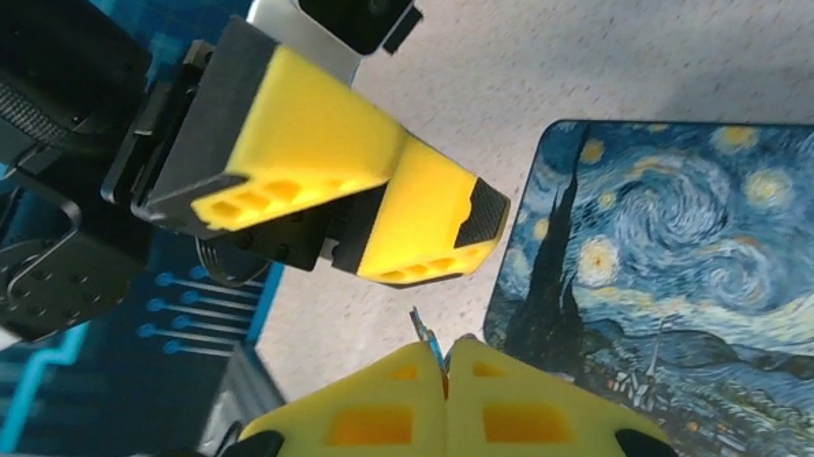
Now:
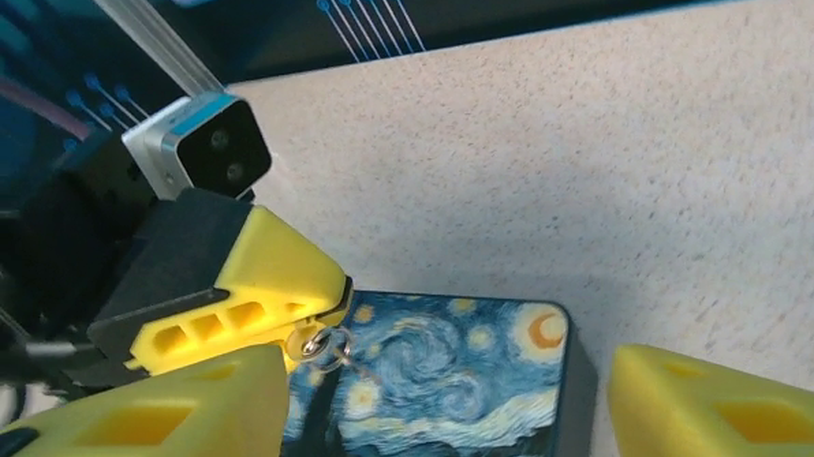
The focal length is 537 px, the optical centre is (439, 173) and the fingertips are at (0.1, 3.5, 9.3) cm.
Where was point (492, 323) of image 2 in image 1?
[789, 166]
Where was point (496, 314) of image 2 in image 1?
[796, 151]
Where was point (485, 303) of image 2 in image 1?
[775, 133]
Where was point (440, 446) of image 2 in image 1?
[706, 339]
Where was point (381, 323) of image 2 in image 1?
[615, 165]
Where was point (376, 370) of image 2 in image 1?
[613, 226]
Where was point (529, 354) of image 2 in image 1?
out of view
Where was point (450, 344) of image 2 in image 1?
[717, 196]
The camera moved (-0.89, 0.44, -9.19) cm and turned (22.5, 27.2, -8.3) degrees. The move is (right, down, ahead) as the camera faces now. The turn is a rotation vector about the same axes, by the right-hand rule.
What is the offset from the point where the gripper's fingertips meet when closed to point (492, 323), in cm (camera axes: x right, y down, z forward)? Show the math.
Match in image 1: (789, 166)
Lens distortion: small
Without the rotation = (789, 166) rotated by (-22.5, -27.2, 8.3) degrees = (490, 403)
Shift in y = 403 - 323 = 80 px
Pixels from centre = 403 - 173 = 230 px
Depth = (focal length · move down - pixels from centre · move ahead) / shift = (537 · 0.44 - 230 · (-9.19)) / 80 = (236.28 - (-2113.7)) / 80 = 2349.98 / 80 = 29.4 cm
Right of the camera = (x - centre x) · depth / focal length = (492 - 439) · 29.4 / 537 = 2.9 cm
Down from the camera = (y - centre y) · depth / focal length = (323 - 173) · 29.4 / 537 = 8.2 cm
From the fingertips = (right, down, depth) - fingertips = (2.9, 8.2, 29.4) - (0.1, 3.5, 9.3) = (2.8, 4.7, 20.1) cm
If I closed now, would that point be between the fingertips? no
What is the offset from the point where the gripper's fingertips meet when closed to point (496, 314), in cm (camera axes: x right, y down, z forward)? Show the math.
Match in image 1: (796, 151)
Lens distortion: small
Without the rotation = (796, 151) rotated by (-22.5, -27.2, 8.3) degrees = (495, 389)
Shift in y = 389 - 314 = 75 px
Pixels from centre = 389 - 173 = 216 px
Depth = (focal length · move down - pixels from centre · move ahead) / shift = (537 · 0.44 - 216 · (-9.19)) / 75 = (236.28 - (-1985.04)) / 75 = 2221.32 / 75 = 29.6 cm
Right of the camera = (x - centre x) · depth / focal length = (496 - 439) · 29.6 / 537 = 3.1 cm
Down from the camera = (y - centre y) · depth / focal length = (314 - 173) · 29.6 / 537 = 7.8 cm
From the fingertips = (right, down, depth) - fingertips = (3.1, 7.8, 29.6) - (0.1, 3.5, 9.3) = (3.0, 4.3, 20.3) cm
If I closed now, would that point be between the fingertips? no
